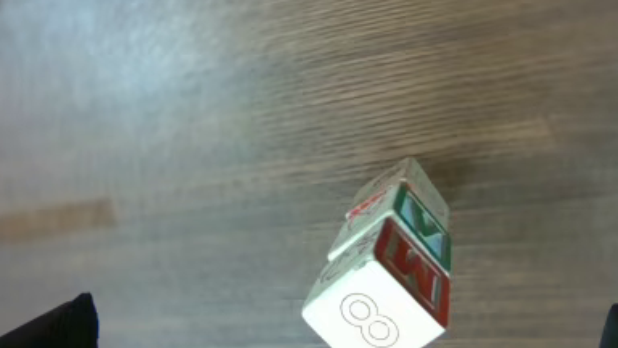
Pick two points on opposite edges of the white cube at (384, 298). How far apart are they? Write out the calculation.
Actual size ~ 3.8 cm
Opposite edges: (332, 347), (427, 260)
Apparent size = sqrt((427 - 332)**2 + (347 - 260)**2) = 129 px
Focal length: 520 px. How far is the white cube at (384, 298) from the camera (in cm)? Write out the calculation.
Distance from the camera = focal length * actual size / apparent size = 520 * 3.8 / 129 = 15.3 cm
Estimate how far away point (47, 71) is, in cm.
25.5
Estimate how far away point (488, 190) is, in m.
0.221
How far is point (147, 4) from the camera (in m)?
0.234
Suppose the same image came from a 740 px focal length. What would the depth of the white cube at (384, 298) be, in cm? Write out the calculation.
Distance from the camera = focal length * actual size / apparent size = 740 * 3.8 / 129 = 21.8 cm
